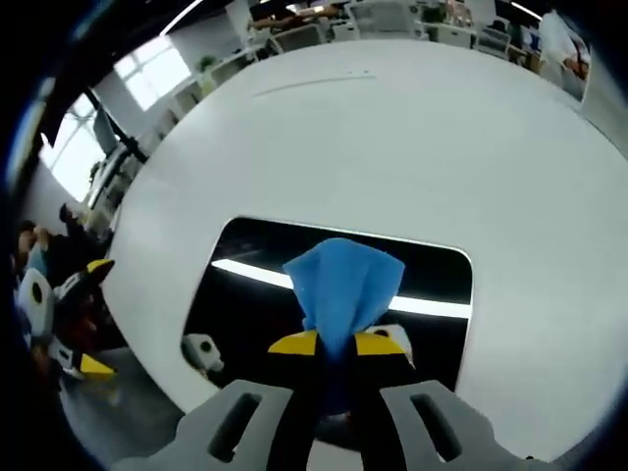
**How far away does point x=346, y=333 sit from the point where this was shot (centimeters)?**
~9.7 centimeters

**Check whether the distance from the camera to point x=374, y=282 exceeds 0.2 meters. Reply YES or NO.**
NO

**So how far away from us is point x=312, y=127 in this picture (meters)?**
~0.254 meters

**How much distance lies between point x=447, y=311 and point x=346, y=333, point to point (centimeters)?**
~7.4 centimeters

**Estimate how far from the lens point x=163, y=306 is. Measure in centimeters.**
~18.3 centimeters

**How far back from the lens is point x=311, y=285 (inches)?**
~4.5 inches

